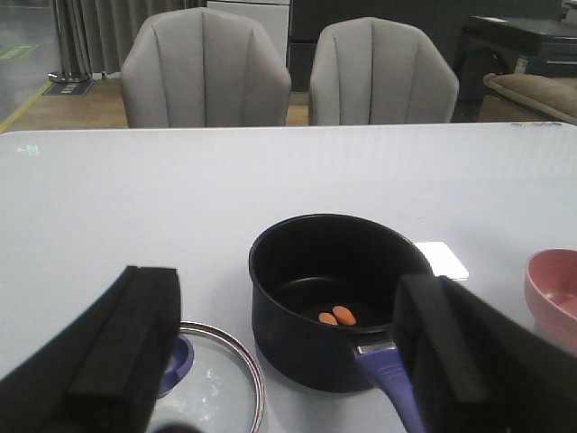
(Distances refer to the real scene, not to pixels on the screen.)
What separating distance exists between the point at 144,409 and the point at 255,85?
1.29 m

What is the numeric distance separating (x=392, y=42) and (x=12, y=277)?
124.2 centimetres

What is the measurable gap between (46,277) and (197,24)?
3.288ft

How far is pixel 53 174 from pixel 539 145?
3.090 ft

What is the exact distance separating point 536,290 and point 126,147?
0.68 meters

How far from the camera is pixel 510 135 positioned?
98.8 cm

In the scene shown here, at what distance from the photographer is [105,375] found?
73 mm

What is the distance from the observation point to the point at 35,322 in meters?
0.44

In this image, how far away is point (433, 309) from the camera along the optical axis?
0.307 ft

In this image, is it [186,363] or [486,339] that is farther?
[186,363]

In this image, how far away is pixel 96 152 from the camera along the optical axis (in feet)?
2.59

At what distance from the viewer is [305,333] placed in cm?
35.2

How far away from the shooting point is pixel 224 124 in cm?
138.1

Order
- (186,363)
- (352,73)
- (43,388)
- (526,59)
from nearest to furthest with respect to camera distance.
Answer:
(43,388) → (186,363) → (352,73) → (526,59)

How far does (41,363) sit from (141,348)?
0.02 m

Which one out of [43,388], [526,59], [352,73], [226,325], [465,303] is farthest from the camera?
[526,59]

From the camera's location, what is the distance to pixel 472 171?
81.0 centimetres

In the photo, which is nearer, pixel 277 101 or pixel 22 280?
pixel 22 280

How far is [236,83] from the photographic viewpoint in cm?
133.7

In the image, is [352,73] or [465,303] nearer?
[465,303]

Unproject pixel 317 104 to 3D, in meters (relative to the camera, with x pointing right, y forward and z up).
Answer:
(0.084, 1.302, 0.272)

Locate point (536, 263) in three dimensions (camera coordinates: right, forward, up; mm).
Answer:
(268, 483, -73)

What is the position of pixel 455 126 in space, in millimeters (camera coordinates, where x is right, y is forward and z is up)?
(382, 1020, 160)
